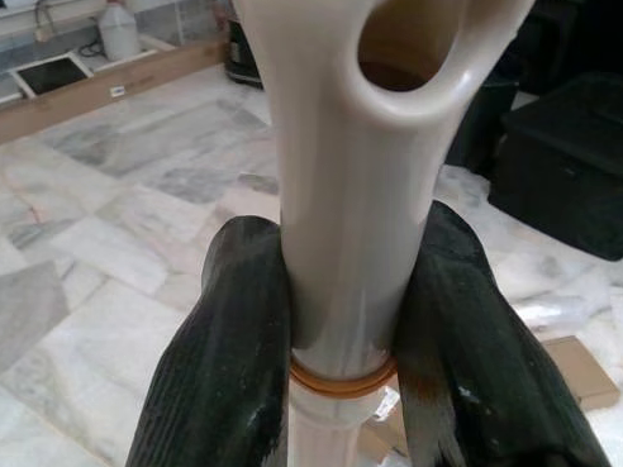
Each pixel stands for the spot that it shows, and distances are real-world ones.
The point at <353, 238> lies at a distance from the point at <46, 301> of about 119.0 cm.
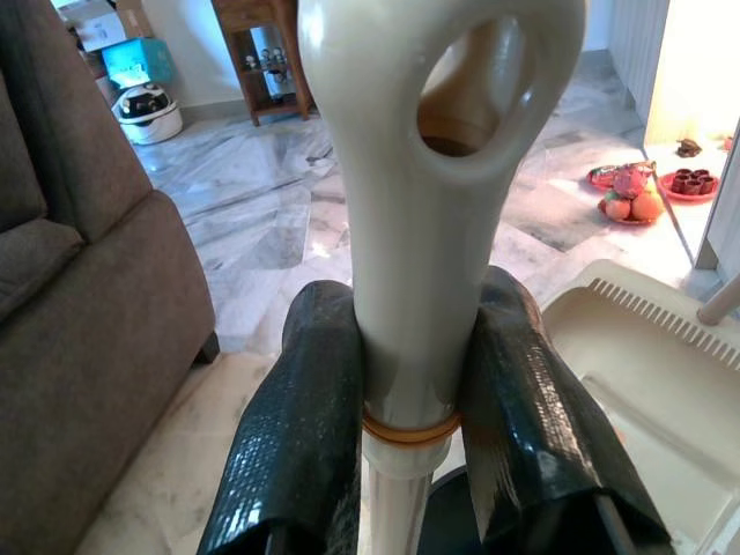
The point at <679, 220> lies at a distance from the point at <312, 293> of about 140.7 cm.
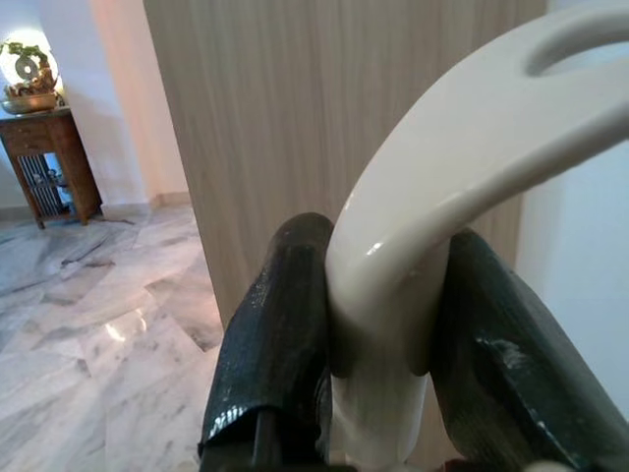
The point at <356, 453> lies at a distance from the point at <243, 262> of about 54.1 cm.
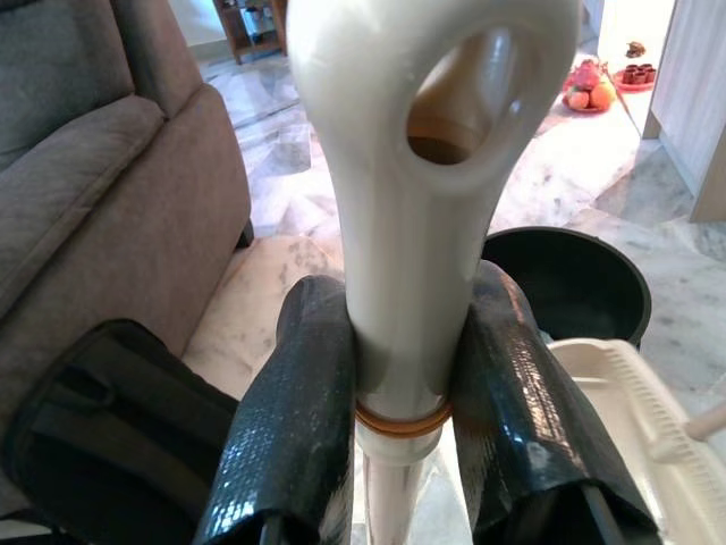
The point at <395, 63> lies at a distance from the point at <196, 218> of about 101.4 cm.
